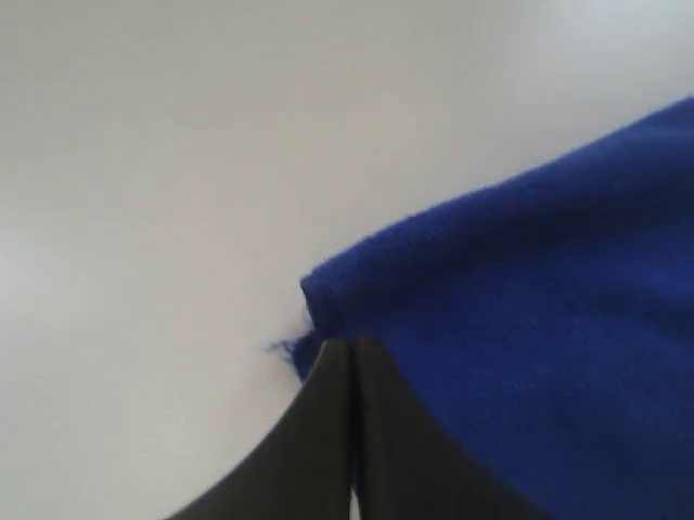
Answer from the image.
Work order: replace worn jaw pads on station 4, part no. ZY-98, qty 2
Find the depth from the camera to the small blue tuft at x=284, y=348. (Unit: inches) 8.1 inches or so.
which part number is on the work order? ZY-98
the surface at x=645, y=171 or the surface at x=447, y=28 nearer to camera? The surface at x=645, y=171 sits closer.
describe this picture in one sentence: A dark two-fingered gripper is at the edge of a fuzzy dark blue cloth with a frayed corner, lying on a plain pale surface.
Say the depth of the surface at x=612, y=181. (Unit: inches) It's 7.7 inches away.
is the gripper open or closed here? Closed, or nearly so
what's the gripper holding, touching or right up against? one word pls Cloth
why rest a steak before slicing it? So it keeps more juice
